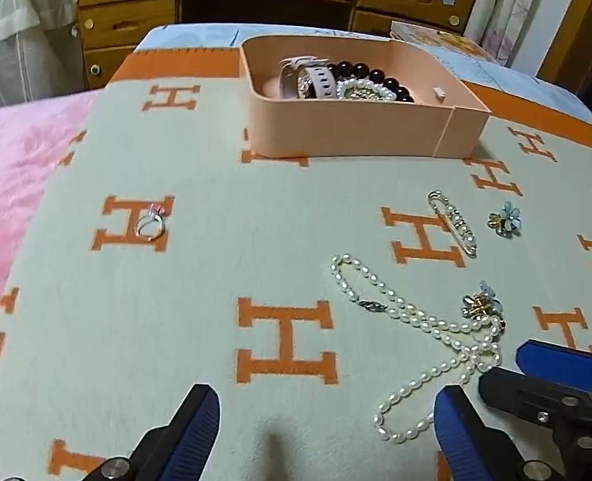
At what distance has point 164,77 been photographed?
339 millimetres

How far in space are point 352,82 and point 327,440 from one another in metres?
0.279

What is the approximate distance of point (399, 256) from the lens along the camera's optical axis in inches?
8.63

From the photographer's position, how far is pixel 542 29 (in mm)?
832

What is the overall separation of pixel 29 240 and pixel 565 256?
14.47 inches

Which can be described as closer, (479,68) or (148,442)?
(148,442)

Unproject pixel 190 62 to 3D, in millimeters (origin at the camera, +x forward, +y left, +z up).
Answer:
(361, 109, 184)

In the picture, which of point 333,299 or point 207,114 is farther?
point 207,114

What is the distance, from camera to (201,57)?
1.214 feet

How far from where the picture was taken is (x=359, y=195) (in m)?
0.250

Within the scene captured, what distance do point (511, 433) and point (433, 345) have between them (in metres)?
0.063

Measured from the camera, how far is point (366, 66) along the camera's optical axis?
0.351 m

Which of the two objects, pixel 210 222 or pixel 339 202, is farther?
pixel 339 202

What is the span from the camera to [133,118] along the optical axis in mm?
290

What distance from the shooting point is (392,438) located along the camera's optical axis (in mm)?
151

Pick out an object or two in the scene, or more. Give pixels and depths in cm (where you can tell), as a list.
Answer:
- pink box (355, 130): 25.9 cm
- blue flower earring (478, 304): 19.8 cm
- pearl necklace (428, 324)
- pearl pin (453, 222): 24.3 cm
- ring (150, 226)

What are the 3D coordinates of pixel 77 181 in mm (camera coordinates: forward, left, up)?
(238, 151, 45)

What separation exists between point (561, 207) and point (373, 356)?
0.233m
